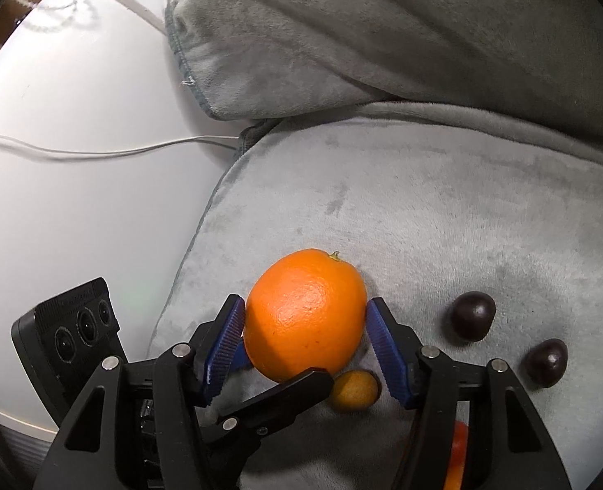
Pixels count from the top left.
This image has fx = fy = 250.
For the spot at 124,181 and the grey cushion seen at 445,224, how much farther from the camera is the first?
93 mm
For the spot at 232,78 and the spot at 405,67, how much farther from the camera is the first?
68 mm
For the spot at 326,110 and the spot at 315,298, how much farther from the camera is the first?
108 mm
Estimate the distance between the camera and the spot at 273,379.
122 mm
